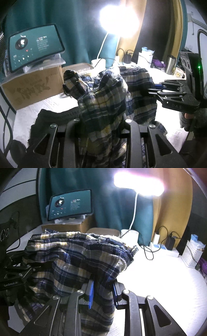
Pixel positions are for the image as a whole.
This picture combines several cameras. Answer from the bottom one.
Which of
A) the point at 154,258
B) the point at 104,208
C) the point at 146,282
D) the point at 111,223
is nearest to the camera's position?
the point at 146,282

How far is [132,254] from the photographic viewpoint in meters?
0.106

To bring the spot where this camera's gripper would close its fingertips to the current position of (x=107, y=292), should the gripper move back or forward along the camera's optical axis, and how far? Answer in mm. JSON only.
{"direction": "back", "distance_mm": 33}

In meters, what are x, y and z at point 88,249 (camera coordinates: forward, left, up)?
(0.120, 0.022, 0.011)

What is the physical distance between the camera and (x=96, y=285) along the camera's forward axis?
107mm

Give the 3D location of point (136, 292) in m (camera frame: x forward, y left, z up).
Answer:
(0.198, -0.096, -0.103)

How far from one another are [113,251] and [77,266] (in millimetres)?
66

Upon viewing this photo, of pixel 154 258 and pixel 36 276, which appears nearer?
pixel 36 276

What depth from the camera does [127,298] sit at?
0.069m

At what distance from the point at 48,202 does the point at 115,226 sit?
469mm

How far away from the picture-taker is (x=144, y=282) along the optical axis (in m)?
0.222

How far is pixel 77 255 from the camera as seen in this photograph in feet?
0.423

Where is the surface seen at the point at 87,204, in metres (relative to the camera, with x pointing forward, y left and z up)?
(0.326, 0.076, 0.255)

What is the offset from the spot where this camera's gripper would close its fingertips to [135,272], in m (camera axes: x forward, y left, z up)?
(0.130, -0.113, -0.019)

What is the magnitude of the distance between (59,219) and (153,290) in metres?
0.483

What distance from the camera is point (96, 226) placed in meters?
0.458

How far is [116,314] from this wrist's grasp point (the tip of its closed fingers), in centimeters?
11.0

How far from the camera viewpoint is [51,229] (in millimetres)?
332

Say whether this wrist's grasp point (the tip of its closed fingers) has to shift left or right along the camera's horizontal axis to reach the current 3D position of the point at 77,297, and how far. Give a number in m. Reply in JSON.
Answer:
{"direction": "left", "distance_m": 0.026}

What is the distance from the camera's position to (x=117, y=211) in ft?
1.102

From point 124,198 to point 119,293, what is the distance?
1.157 ft

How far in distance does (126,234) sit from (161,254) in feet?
0.710

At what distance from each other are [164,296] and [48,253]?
1.082ft

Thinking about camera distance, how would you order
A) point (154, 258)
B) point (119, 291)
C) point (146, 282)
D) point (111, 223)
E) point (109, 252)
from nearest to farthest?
point (119, 291) < point (109, 252) < point (146, 282) < point (154, 258) < point (111, 223)

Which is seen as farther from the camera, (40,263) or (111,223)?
(111,223)

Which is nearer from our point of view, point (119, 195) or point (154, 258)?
point (119, 195)

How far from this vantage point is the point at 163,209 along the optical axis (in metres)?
0.250
